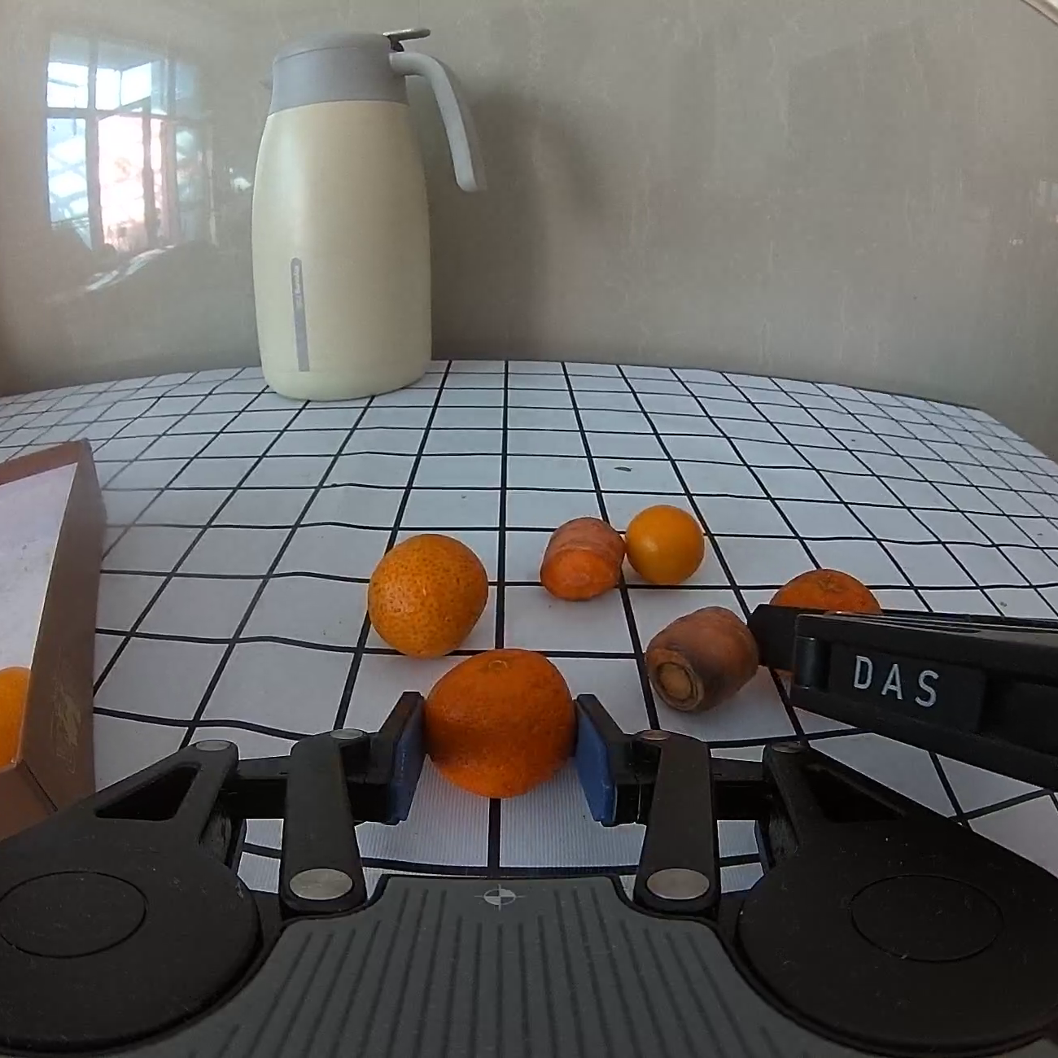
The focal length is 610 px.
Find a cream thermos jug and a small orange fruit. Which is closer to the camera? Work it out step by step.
Cream thermos jug: pixel (339, 196), depth ≈ 34.0 cm
Small orange fruit: pixel (426, 601), depth ≈ 18.0 cm
Compare the depths: 18.0 < 34.0
Closer: small orange fruit
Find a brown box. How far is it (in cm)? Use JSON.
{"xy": [59, 751], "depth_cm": 12.3}
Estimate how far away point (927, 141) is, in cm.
37.8
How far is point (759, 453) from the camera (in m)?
0.353
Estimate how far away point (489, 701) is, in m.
0.132
